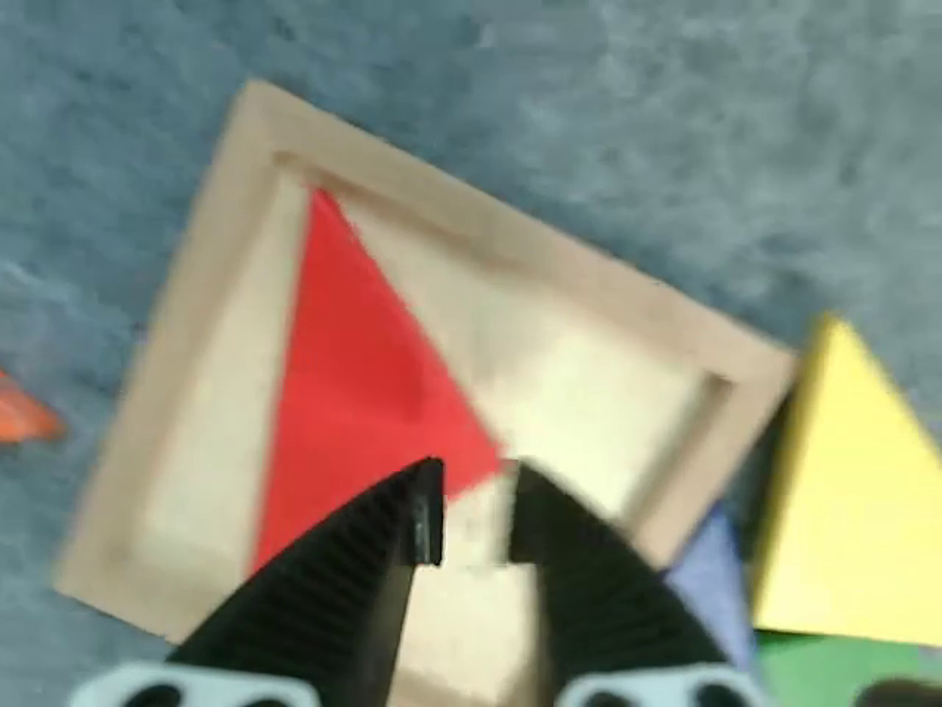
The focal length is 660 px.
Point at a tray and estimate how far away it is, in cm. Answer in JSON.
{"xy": [501, 243], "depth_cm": 12.8}
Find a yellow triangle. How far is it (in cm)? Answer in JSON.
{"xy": [847, 488], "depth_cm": 13.1}
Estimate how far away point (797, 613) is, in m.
0.139
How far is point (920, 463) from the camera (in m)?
0.128
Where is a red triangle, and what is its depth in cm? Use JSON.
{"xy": [370, 399], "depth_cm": 13.9}
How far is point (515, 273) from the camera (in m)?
0.133
